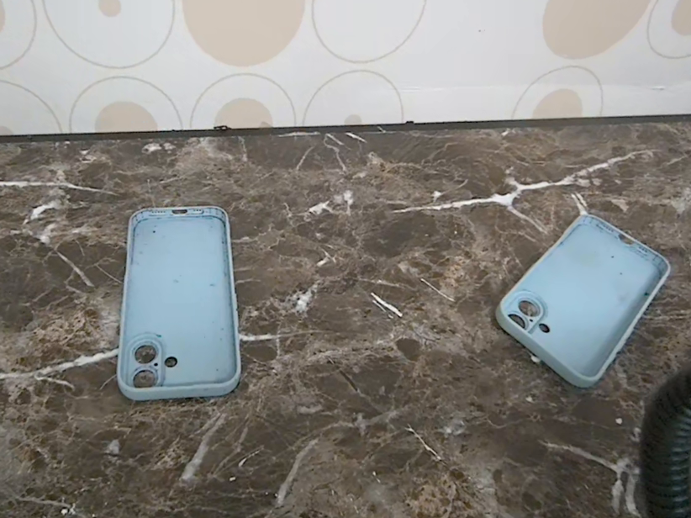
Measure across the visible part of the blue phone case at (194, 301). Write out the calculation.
Real size: about 7.7 cm
Endpoints: (122, 305), (236, 300)
Size in pixels = sqrt((236 - 122)^2 + (305 - 300)^2) = 114 px
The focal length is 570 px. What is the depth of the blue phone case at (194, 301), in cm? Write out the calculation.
Depth = focal length * real size / size in pixels = 570 * 7.7 / 114 = 38.5 cm
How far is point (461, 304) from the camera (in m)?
0.406
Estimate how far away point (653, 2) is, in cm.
54.0
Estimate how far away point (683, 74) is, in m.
0.598
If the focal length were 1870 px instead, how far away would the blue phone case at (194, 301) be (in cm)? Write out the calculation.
Depth = focal length * real size / size in pixels = 1870 * 7.7 / 114 = 126.3 cm
